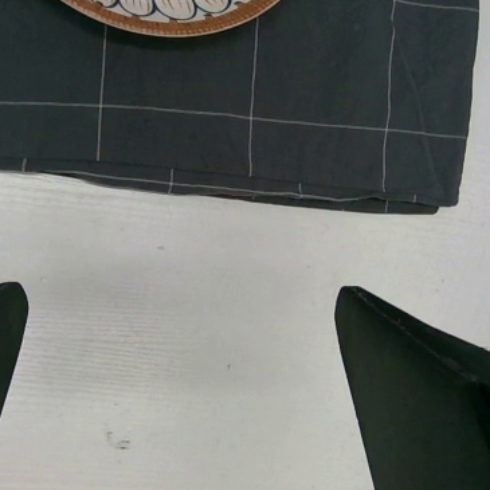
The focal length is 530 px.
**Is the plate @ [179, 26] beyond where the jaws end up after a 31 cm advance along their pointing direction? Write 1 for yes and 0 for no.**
0

